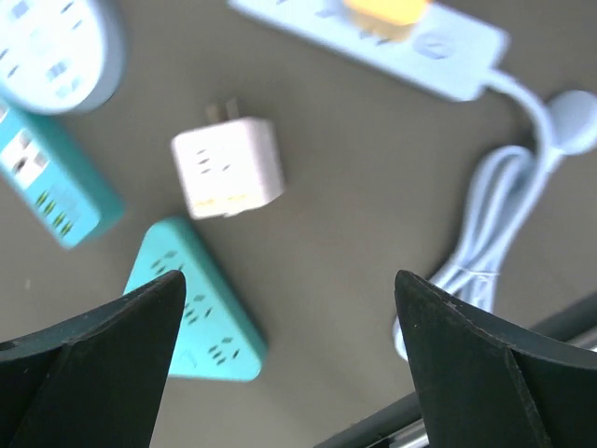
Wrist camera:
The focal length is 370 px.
Prompt: Is the yellow plug leftward or rightward of the gripper? Reply in plain English.
Response: Aligning the TCP with the yellow plug requires a shift to the right.

Prompt: left shift needed to align gripper with the blue socket adapter at <44, 165>? Yes or no?
Response: Yes.

Prompt: From the tips of the fingers, how far forward along the approach axis is the yellow plug? Reply in plain English.
Response: The yellow plug lies ahead of the gripper tips, along the gripper axis, by 0.125 metres.

Prompt: How much distance separates the camera from the blue socket adapter at <44, 165>? Reply in plain English.
Response: The camera sees the blue socket adapter at <44, 165> at a depth of 0.294 metres.

